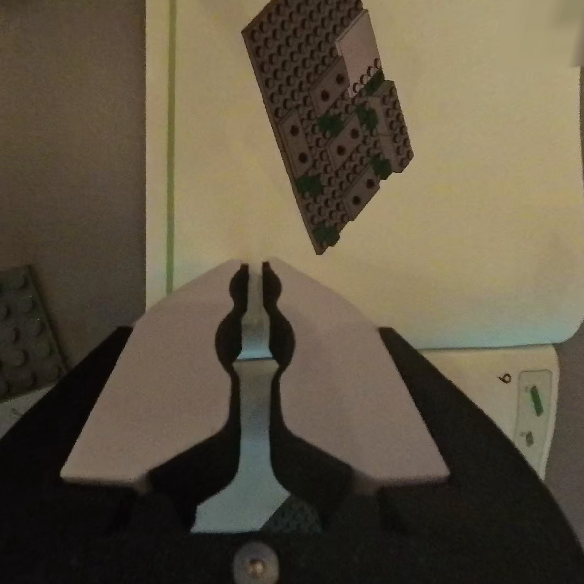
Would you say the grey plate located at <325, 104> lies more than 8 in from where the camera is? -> no
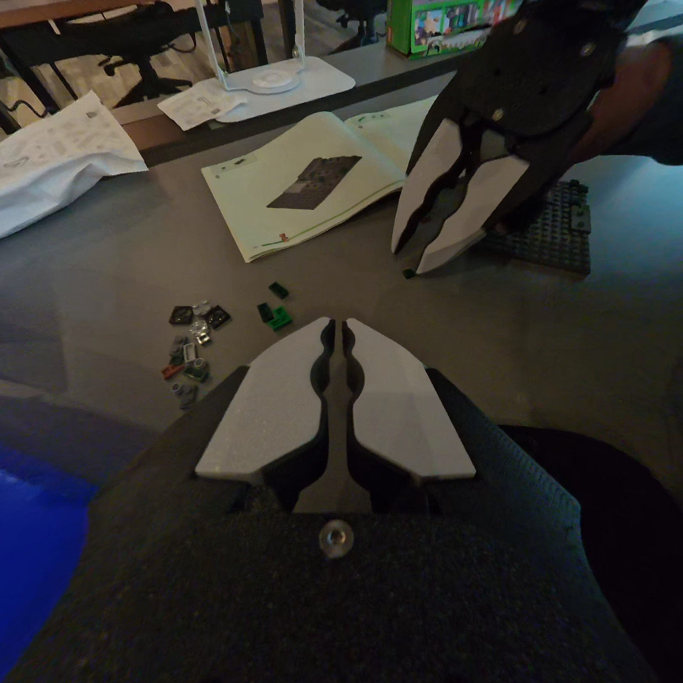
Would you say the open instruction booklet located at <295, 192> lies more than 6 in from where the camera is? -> yes
